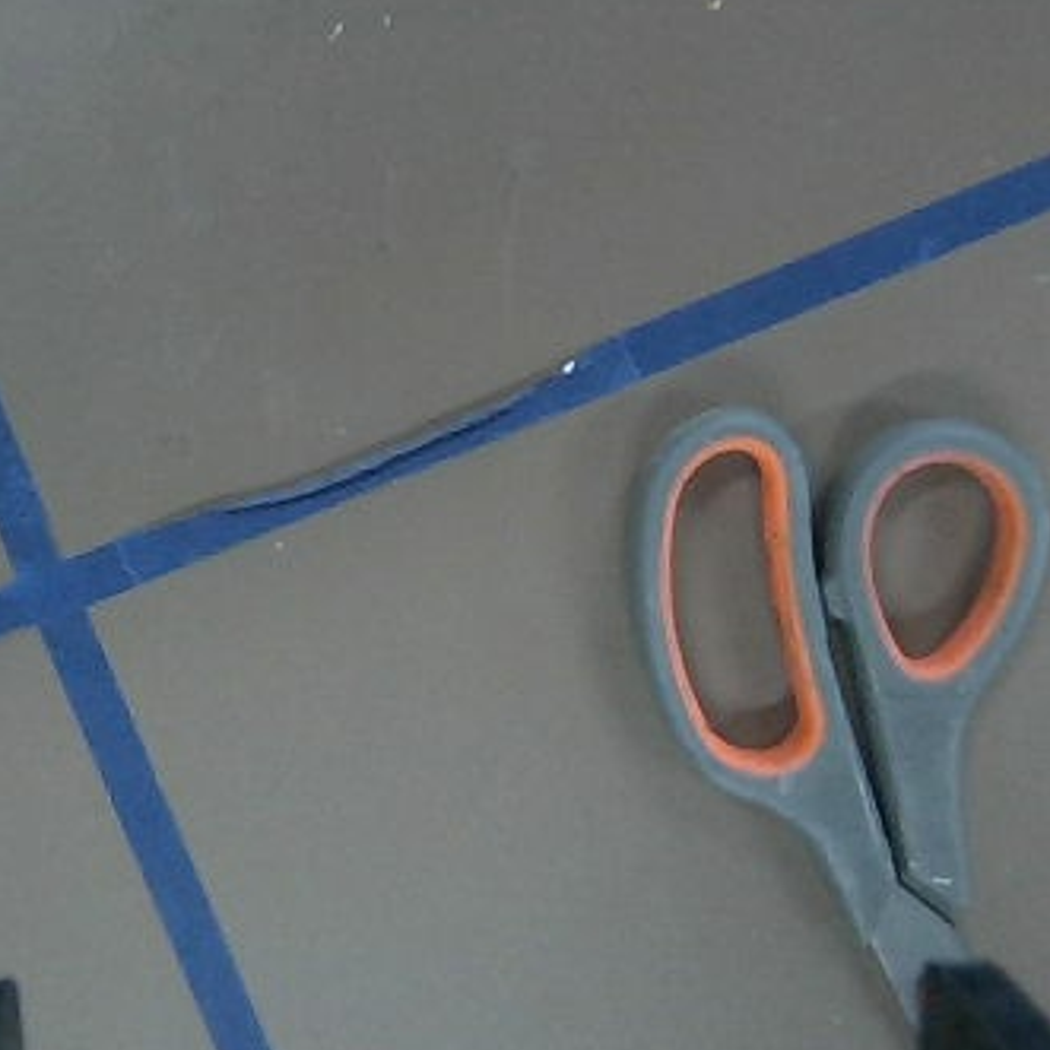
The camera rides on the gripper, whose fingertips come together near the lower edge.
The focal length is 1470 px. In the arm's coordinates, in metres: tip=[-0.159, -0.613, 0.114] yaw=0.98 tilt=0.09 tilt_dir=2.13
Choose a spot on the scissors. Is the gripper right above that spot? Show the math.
Scissors: at (864, 769)
Going straight down, the gripper lands at: (398, 755)
Offset right in the picture ≈ 0.087 m
Offset up in the picture ≈ -0.003 m
Picture right, in the arm's axes = (cos(yaw), sin(yaw)) = (cos(0.98), sin(0.98)) = (0.557, 0.830)
Picture up, in the arm's axes = (-sin(yaw), cos(yaw)) = (-0.830, 0.557)
Move = offset right × picture right + offset up × picture up = 0.087 × (0.557, 0.830) + (-0.003) × (-0.830, 0.557) = (0.051, 0.071) m
Target = tip + move = (-0.159, -0.613) + (0.051, 0.071) = (-0.108, -0.542) m
Distance to move = √(0.051² + 0.071²) = 0.087 m
Lined up (within 0.02 m)? 0.087 ≥ 0.02, so no
